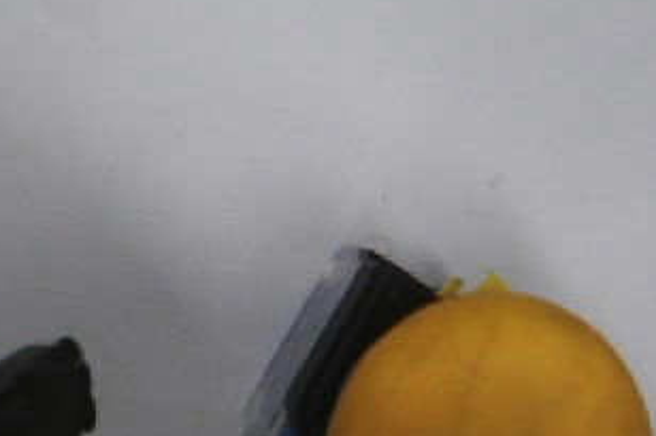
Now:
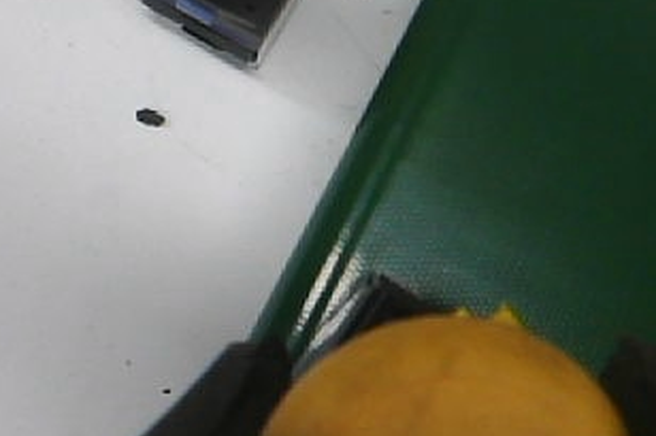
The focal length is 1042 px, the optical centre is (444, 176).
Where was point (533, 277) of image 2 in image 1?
out of view
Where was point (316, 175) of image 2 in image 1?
out of view
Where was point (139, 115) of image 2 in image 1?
out of view
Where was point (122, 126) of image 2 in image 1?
out of view
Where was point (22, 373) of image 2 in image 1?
out of view
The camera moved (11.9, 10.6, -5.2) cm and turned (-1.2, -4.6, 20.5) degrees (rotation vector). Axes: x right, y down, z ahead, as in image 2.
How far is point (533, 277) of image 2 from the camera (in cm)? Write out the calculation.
In image 1: out of view, so can't triangulate
Depth by eye ≈ 18.3 cm
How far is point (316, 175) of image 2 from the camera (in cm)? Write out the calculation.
In image 1: out of view, so can't triangulate
Depth by eye ≈ 24.8 cm
